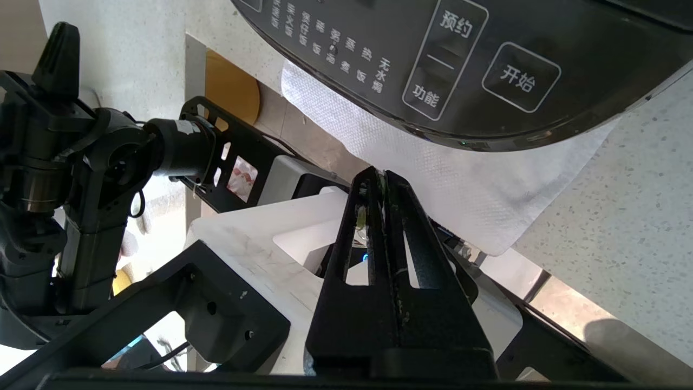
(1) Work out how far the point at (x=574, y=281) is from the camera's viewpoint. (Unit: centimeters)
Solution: Around 33.9 cm.
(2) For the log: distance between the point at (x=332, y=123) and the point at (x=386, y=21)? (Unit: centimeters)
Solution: Around 28.1 cm.
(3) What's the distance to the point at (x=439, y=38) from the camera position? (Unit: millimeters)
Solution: Around 135 mm.
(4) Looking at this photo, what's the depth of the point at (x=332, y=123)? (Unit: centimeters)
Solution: Around 42.4 cm.
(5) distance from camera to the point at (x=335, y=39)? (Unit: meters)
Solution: Around 0.167 m.
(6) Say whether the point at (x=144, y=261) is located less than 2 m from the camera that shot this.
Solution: Yes.
